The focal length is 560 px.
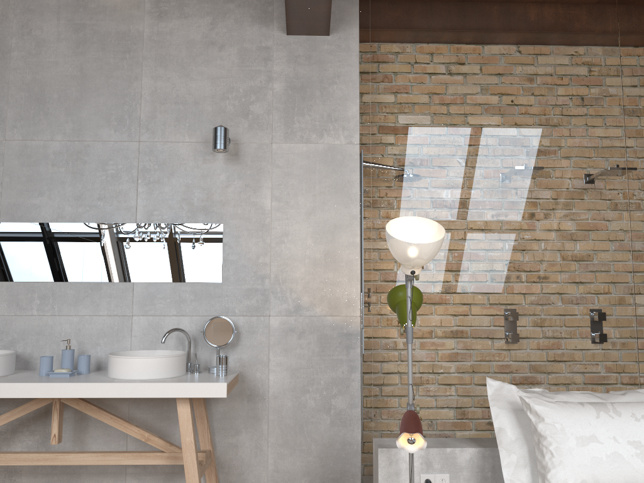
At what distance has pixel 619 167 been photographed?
121 inches

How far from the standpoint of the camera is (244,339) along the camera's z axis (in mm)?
3526

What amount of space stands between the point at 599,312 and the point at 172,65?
301 centimetres

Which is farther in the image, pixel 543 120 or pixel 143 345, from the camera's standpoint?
pixel 143 345

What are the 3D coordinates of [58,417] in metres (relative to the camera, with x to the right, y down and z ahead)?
(-1.50, 1.00, 3.17)

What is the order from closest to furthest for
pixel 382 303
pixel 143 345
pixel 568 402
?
pixel 568 402 → pixel 382 303 → pixel 143 345

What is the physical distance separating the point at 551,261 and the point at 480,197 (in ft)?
1.67

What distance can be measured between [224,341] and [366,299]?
1.10m

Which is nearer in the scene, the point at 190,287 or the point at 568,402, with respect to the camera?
the point at 568,402

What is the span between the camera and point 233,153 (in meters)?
3.66

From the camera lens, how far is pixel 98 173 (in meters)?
3.62

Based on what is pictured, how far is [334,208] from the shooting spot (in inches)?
143

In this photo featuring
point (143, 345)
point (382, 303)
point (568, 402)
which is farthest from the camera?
point (143, 345)

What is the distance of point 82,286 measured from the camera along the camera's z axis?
11.6ft

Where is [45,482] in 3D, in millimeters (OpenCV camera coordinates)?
(-1684, 1466, 3398)

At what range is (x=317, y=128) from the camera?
3.69 meters

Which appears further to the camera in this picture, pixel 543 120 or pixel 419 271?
pixel 543 120

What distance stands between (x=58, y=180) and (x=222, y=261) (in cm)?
119

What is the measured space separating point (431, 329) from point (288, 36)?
217 centimetres

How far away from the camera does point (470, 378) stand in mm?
2913

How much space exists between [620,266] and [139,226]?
285cm

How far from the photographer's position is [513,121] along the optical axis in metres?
3.08

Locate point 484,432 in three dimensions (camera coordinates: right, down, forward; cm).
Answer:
(84, 99, 288)
